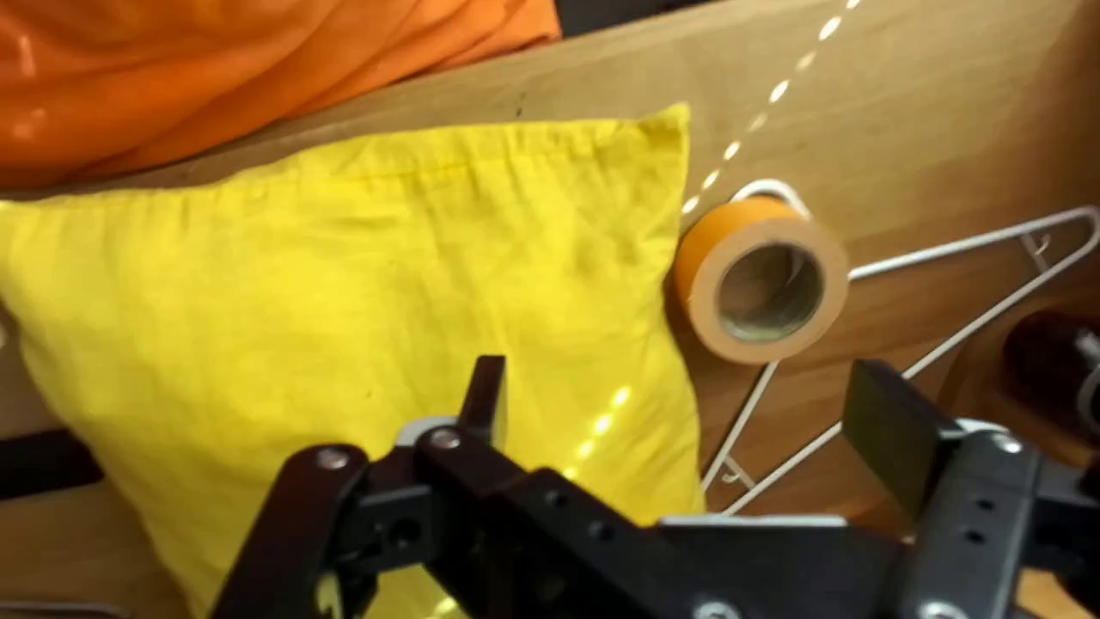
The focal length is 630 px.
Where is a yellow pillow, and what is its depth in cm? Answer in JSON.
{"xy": [386, 284], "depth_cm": 41.1}
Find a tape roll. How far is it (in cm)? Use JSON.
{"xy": [704, 244], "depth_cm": 44.9}
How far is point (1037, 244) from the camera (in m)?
0.52
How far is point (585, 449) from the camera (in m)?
0.40
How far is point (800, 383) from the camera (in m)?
0.55
